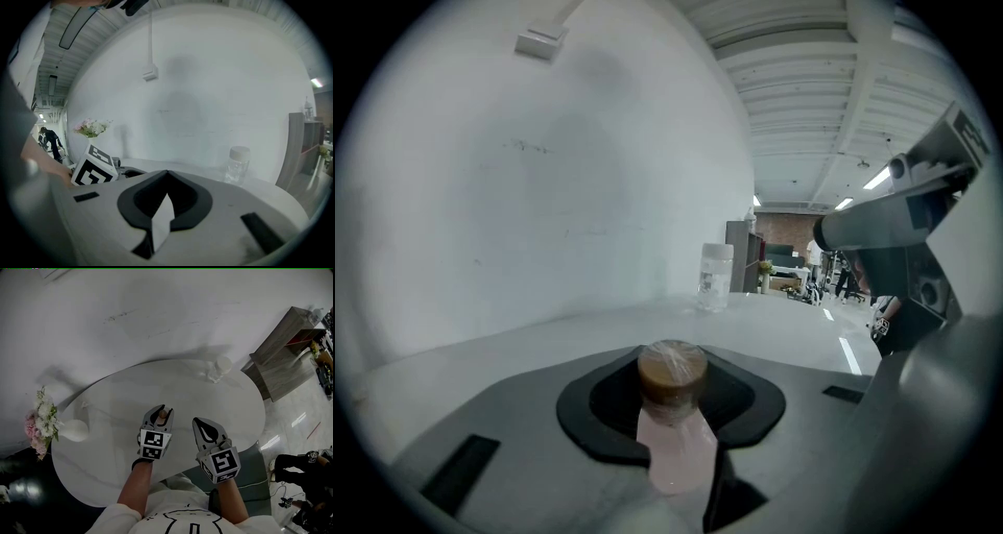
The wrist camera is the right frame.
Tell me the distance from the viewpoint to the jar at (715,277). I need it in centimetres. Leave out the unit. 30.9
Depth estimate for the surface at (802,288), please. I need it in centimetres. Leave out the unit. 273.1
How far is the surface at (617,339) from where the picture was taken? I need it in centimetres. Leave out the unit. 22.3
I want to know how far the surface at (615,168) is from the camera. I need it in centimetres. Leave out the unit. 31.7
